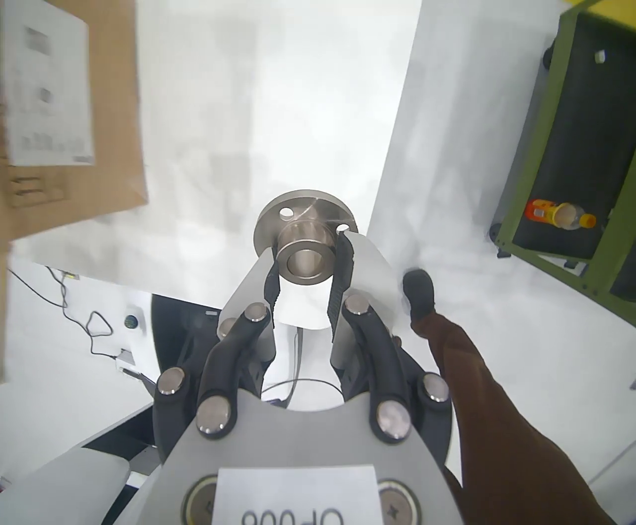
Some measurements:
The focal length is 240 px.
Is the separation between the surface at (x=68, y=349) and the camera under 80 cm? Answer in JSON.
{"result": false}
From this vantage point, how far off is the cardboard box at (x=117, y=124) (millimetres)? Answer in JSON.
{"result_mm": 250}
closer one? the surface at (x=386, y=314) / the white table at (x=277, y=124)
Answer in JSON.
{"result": "surface at (x=386, y=314)"}
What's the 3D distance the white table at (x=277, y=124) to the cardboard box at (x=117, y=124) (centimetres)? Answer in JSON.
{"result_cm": 17.8}
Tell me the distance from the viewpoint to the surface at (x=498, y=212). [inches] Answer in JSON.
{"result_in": 33.1}
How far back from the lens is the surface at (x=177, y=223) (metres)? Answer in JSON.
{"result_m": 0.321}
